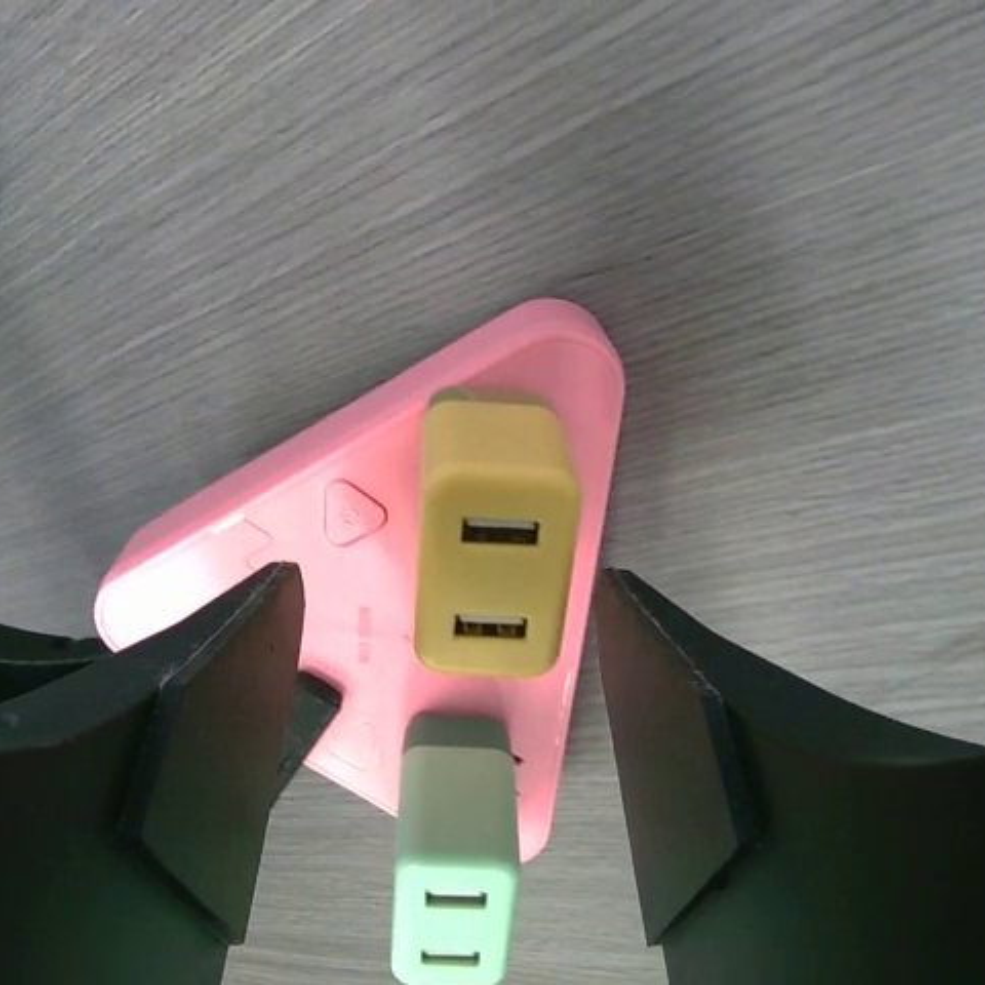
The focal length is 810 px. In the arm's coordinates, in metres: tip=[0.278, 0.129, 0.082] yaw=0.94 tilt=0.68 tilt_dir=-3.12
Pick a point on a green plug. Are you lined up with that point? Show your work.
Green plug: pixel (454, 850)
Going straight down, the gripper lands at: (445, 588)
Error right in the picture ≈ 0.004 m
Error up in the picture ≈ -0.056 m
Picture right, in the arm's axes = (cos(yaw), sin(yaw)) = (cos(0.94), sin(0.94)) = (0.590, 0.808)
Picture up, in the arm's axes = (-sin(yaw), cos(yaw)) = (-0.808, 0.590)
Move = error right · picture right + error up · picture up = 0.004 · (0.590, 0.808) + (-0.056) · (-0.808, 0.590) = (0.048, -0.030) m
Target = tip + move = (0.278, 0.129) + (0.048, -0.030) = (0.326, 0.099) m
Length of the move = √(0.048² + (-0.030)²) = 0.057 m
Lined up (within 0.02 m)? 0.057 ≥ 0.02, so no
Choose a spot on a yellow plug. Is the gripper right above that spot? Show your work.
Yellow plug: pixel (499, 538)
Going straight down, the gripper lands at: (445, 588)
Error right in the picture ≈ 0.011 m
Error up in the picture ≈ 0.013 m
Picture right, in the arm's axes = (cos(yaw), sin(yaw)) = (cos(0.94), sin(0.94)) = (0.590, 0.808)
Picture up, in the arm's axes = (-sin(yaw), cos(yaw)) = (-0.808, 0.590)
Move = error right · picture right + error up · picture up = 0.011 · (0.590, 0.808) + 0.013 · (-0.808, 0.590) = (-0.004, 0.017) m
Target = tip + move = (0.278, 0.129) + (-0.004, 0.017) = (0.274, 0.146) m
Length of the move = √((-0.004)² + 0.017²) = 0.017 m
Lined up (within 0.02 m)? 0.017 < 0.02, so yes
